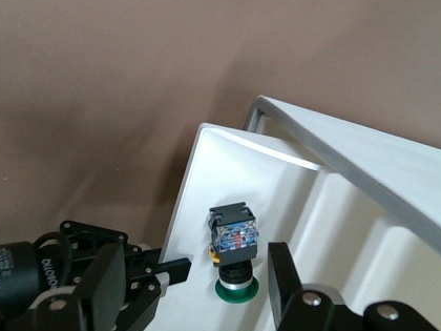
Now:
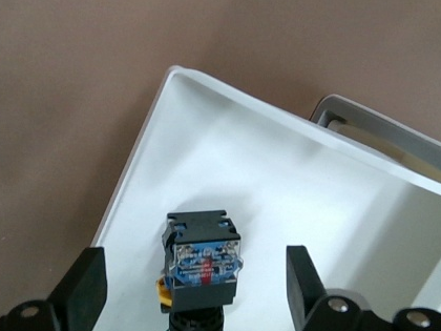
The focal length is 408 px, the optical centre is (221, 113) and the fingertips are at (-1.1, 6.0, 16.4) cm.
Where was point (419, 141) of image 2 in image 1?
[296, 125]
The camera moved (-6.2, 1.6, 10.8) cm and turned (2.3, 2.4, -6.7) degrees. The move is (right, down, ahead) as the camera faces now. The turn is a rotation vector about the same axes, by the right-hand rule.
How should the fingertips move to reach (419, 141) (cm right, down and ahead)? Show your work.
Same point in image 1: (296, 125)
Lens distortion: small
With the camera's turn undone = (296, 125) rotated by (-2.3, -2.4, 6.7) degrees = (276, 149)
Disparity in x = 276 - 419 = -143 px
Pixels from centre = 276 - 221 = 55 px
Depth = (focal length * move right - pixels from centre * move ahead) / disparity = (408 * (-6.2) - 55 * 10.8) / (-143) = (-2529.6 - 594) / (-143) = -3123.6 / (-143) = 21.8 cm
Right of the camera = (x - centre x) * depth / focal length = (419 - 221) * 21.8 / 408 = 10.6 cm
Down from the camera = (y - centre y) * depth / focal length = (141 - 113) * 21.8 / 408 = 1.5 cm
From the fingertips = (right, down, depth) - fingertips = (10.6, 1.5, 21.8) - (-1.1, 6.0, 16.4) = (11.7, -4.5, 5.4) cm
Between the fingers? no
